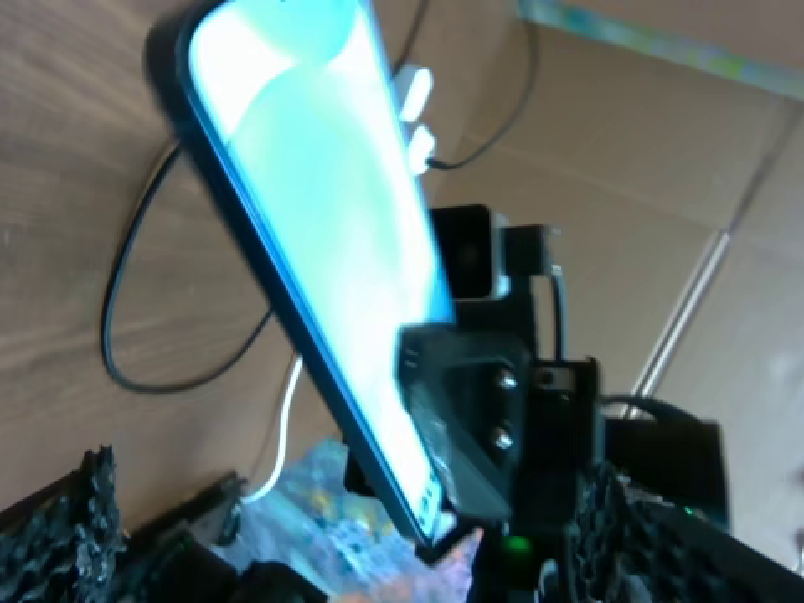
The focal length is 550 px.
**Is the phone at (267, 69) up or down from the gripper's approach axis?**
Up

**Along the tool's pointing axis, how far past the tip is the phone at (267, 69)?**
Around 33 mm

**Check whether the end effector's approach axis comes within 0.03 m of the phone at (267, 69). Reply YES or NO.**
NO

